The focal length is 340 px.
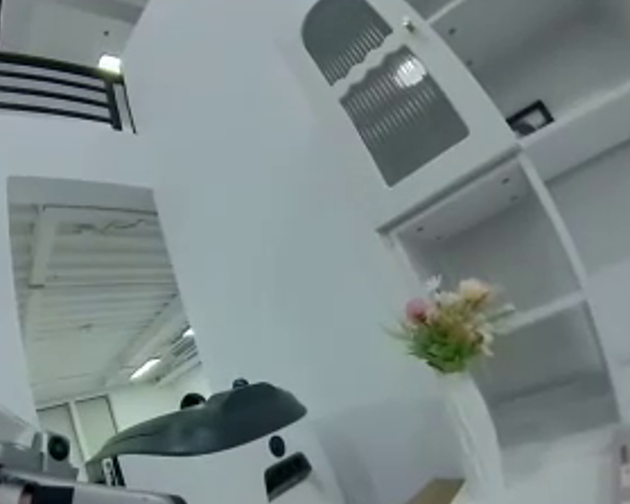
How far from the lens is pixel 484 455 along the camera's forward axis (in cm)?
44.0

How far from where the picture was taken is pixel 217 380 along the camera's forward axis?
4.649 feet

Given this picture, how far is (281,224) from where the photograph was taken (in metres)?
1.244

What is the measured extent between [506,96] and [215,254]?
118.2cm

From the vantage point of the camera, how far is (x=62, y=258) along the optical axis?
227.9 centimetres

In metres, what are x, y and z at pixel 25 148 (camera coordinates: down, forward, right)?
(-0.638, 1.441, -1.425)

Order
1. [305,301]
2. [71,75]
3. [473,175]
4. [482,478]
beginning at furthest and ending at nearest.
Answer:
[71,75], [305,301], [473,175], [482,478]

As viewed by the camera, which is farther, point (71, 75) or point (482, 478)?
point (71, 75)

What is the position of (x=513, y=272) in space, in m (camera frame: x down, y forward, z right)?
(0.027, 0.767, 0.463)

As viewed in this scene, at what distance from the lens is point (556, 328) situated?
0.696m

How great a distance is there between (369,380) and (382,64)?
2.671 feet

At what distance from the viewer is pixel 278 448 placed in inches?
27.59

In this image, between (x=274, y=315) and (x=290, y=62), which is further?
(x=274, y=315)

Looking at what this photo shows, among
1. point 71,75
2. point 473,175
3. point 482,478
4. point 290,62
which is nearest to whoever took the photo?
point 482,478

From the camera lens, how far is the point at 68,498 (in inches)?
4.09

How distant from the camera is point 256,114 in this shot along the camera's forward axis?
1.371m

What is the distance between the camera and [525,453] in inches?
21.05

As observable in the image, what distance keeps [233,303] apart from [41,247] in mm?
1555

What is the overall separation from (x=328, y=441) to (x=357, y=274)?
568 mm

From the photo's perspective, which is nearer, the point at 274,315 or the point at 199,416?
the point at 199,416

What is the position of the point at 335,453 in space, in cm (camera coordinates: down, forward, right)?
(66.0, 100.5, 8.5)

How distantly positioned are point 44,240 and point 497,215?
2371 mm

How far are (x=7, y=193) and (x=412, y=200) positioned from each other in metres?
1.835
